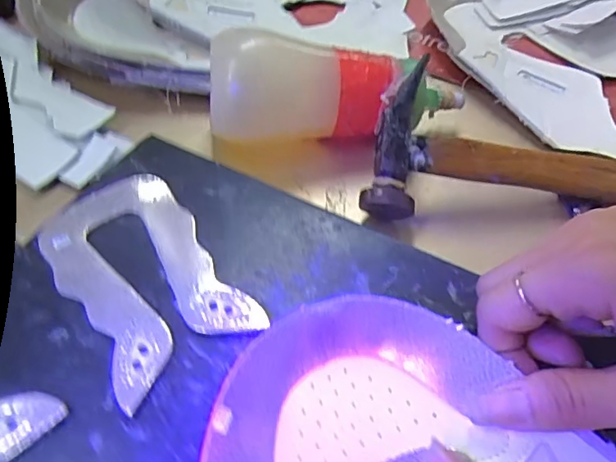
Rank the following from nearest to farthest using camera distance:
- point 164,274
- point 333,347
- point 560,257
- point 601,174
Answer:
1. point 560,257
2. point 333,347
3. point 164,274
4. point 601,174

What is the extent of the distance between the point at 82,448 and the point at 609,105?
1.223 ft

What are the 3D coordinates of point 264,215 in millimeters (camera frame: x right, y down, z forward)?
(-22, -8, 268)

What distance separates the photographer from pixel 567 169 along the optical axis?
0.961 ft

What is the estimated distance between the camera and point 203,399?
0.208m

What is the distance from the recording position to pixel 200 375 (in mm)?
214

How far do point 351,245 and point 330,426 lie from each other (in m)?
0.087

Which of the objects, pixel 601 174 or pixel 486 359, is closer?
pixel 486 359

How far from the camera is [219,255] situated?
248mm

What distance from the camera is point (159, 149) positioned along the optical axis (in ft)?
0.966

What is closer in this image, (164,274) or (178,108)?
(164,274)

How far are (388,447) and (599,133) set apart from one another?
0.850ft

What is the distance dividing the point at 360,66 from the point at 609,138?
173mm

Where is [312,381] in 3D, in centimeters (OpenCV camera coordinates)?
(0.2, 6.0, 21.0)

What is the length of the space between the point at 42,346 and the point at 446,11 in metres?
0.391

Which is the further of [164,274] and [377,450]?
[164,274]

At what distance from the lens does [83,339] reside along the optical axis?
0.221 m

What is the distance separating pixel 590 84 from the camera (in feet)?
1.228

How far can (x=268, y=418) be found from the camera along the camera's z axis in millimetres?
196

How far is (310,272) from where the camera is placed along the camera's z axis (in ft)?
0.800

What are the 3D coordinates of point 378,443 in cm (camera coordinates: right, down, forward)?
(2.7, 8.0, 19.7)

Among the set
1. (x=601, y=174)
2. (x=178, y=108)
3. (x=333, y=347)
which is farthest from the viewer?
(x=178, y=108)
